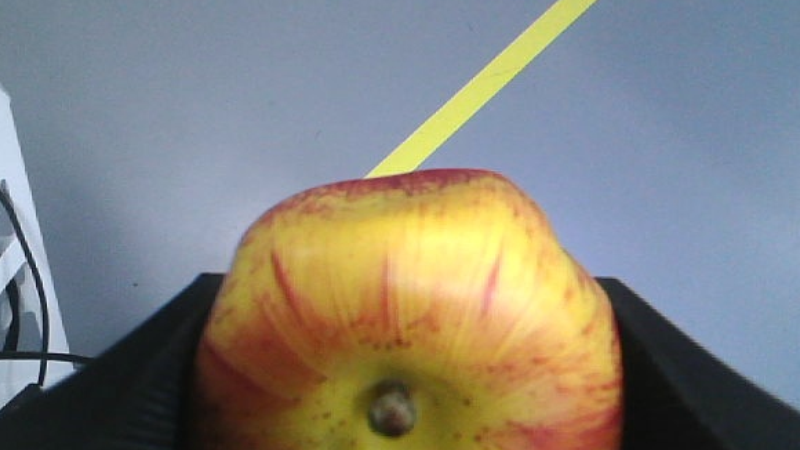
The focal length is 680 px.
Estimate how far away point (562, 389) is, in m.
0.092
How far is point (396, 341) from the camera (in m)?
0.090
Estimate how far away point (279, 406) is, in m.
0.093
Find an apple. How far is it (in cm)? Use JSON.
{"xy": [406, 349], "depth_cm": 9.0}
